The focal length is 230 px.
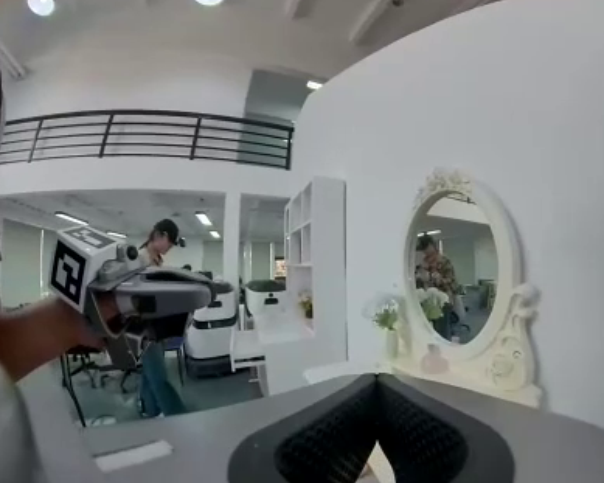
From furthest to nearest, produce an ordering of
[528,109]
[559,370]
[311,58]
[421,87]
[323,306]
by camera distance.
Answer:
[311,58], [323,306], [421,87], [528,109], [559,370]

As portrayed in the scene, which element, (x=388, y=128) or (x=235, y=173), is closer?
(x=388, y=128)

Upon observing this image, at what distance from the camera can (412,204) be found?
1004 mm

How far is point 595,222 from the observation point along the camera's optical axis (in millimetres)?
307

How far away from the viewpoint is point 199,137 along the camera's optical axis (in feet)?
11.980

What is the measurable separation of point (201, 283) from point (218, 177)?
3.578 metres

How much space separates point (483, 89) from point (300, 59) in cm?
362.1

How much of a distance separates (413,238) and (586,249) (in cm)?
68.5

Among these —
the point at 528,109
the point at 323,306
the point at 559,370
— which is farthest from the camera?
the point at 323,306

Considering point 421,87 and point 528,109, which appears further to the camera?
point 421,87

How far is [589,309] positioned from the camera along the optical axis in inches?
11.75

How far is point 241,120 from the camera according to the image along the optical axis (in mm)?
3716

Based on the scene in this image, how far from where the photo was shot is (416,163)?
99.4 centimetres

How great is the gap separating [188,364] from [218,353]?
40.0 cm

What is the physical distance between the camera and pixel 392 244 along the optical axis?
111.7 cm

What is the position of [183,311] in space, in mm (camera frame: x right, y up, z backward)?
(-136, -75, -264)

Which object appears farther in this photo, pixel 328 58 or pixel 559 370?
pixel 328 58

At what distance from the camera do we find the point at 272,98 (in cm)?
381.0

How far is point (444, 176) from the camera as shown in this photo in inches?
32.06

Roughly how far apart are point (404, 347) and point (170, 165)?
3.912 metres

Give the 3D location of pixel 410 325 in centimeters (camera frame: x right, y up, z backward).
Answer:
(46.0, -37.1, -91.5)

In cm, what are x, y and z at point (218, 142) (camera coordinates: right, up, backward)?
(-136.4, 154.2, -371.6)

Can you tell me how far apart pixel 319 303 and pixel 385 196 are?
2.744 feet
